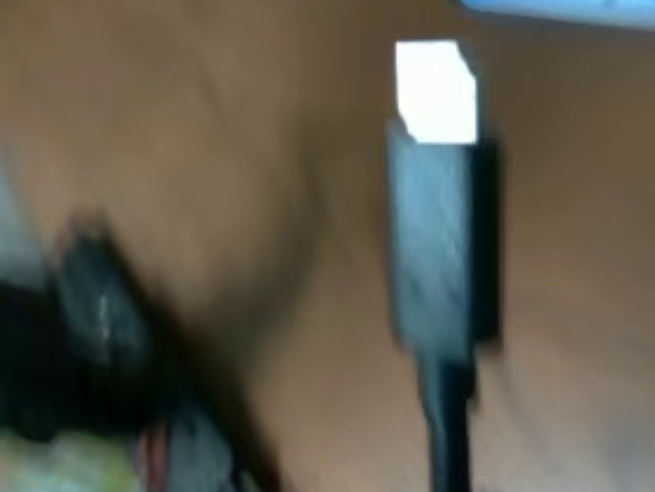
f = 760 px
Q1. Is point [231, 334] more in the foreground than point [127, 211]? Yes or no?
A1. yes

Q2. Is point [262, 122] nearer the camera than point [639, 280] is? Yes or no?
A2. no

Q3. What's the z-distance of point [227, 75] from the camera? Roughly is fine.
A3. 0.61 metres

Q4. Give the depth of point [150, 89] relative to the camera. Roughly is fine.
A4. 0.67 metres

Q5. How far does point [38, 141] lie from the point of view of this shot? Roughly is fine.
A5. 0.76 metres

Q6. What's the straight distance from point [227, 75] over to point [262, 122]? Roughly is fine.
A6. 0.07 metres

